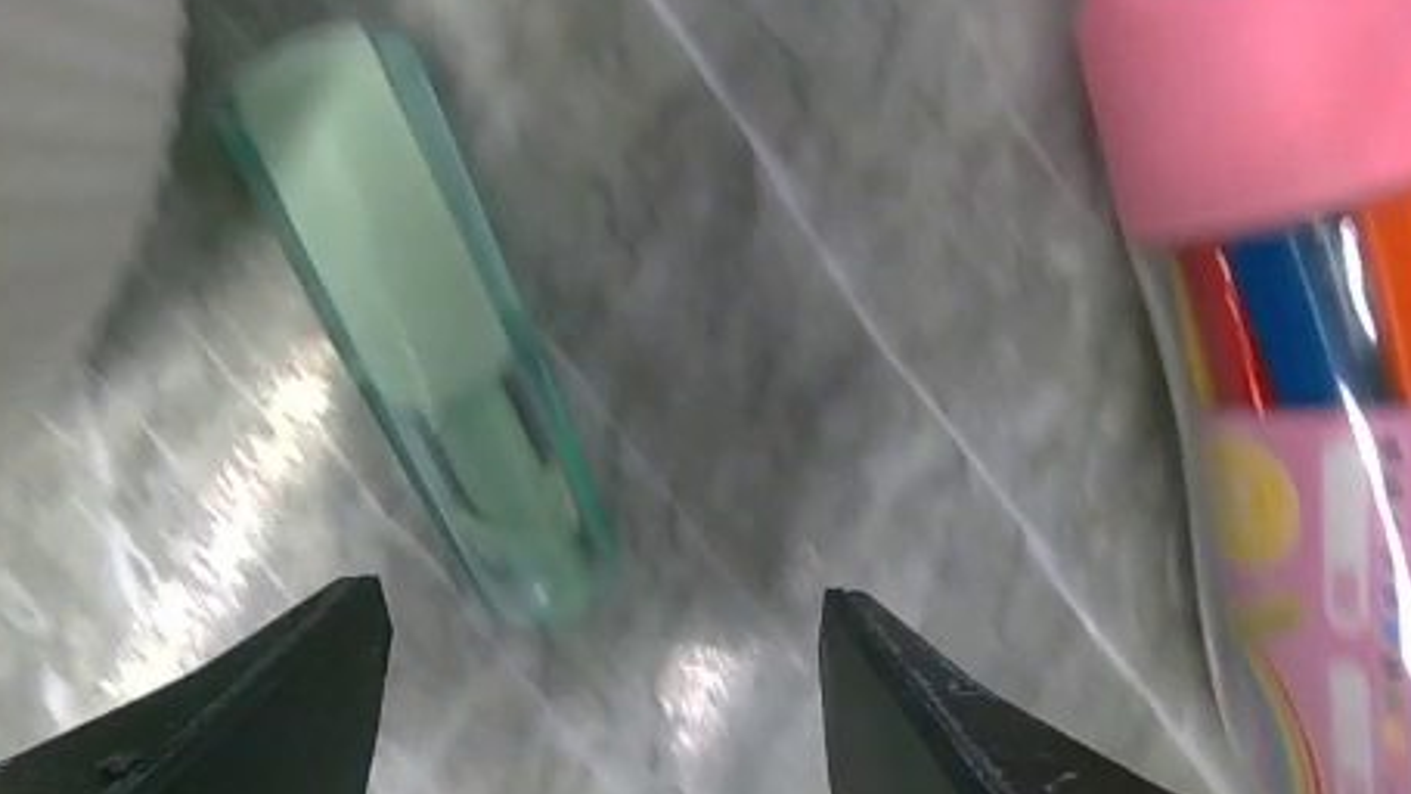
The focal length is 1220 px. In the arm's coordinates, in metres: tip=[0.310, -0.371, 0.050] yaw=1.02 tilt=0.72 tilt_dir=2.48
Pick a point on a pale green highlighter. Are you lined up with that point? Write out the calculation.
Pale green highlighter: pixel (333, 125)
Where the gripper would land if lowered straight down: (593, 553)
Error right in the picture ≈ -0.034 m
Error up in the picture ≈ 0.059 m
Picture right, in the arm's axes = (cos(yaw), sin(yaw)) = (cos(1.02), sin(1.02)) = (0.523, 0.852)
Picture up, in the arm's axes = (-sin(yaw), cos(yaw)) = (-0.852, 0.523)
Move = error right × picture right + error up × picture up = -0.034 × (0.523, 0.852) + 0.059 × (-0.852, 0.523) = (-0.068, 0.002) m
Target = tip + move = (0.310, -0.371) + (-0.068, 0.002) = (0.242, -0.369) m
Distance to move = √((-0.068)² + 0.002²) = 0.068 m
Lined up (within 0.02 m)? 0.068 ≥ 0.02, so no
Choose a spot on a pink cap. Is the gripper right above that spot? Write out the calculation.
Pink cap: pixel (1285, 85)
Where the gripper would land if lowered straight down: (593, 553)
Error right in the picture ≈ 0.076 m
Error up in the picture ≈ 0.063 m
Picture right, in the arm's axes = (cos(yaw), sin(yaw)) = (cos(1.02), sin(1.02)) = (0.523, 0.852)
Picture up, in the arm's axes = (-sin(yaw), cos(yaw)) = (-0.852, 0.523)
Move = error right × picture right + error up × picture up = 0.076 × (0.523, 0.852) + 0.063 × (-0.852, 0.523) = (-0.014, 0.098) m
Target = tip + move = (0.310, -0.371) + (-0.014, 0.098) = (0.296, -0.273) m
Distance to move = √((-0.014)² + 0.098²) = 0.099 m
Lined up (within 0.02 m)? 0.099 ≥ 0.02, so no
